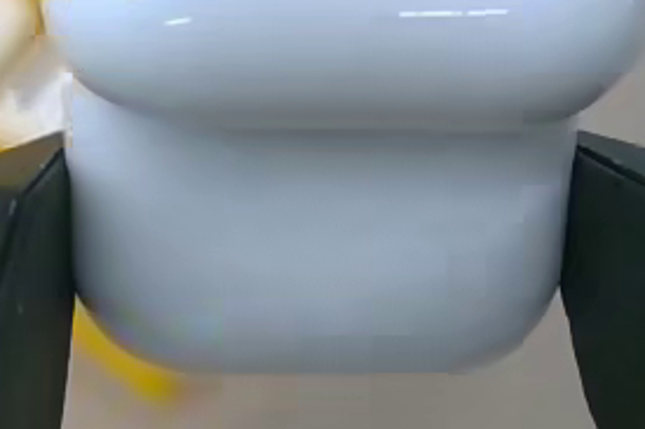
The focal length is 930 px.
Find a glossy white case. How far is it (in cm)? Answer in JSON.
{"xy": [334, 73], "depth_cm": 7.5}
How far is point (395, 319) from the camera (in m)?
0.089
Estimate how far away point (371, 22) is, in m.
0.074
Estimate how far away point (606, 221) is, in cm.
8.6
